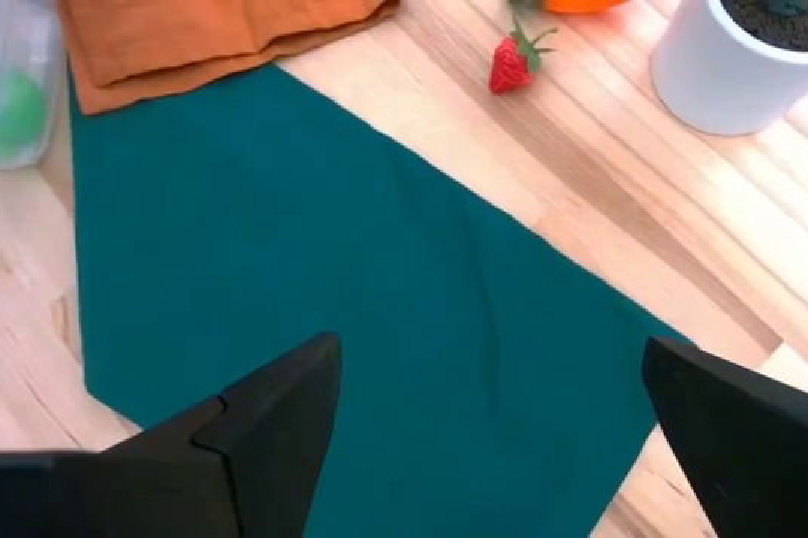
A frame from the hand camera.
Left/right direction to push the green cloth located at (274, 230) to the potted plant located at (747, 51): right.
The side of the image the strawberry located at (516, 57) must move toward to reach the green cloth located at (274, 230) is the left.
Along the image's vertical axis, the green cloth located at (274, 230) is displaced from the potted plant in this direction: down.
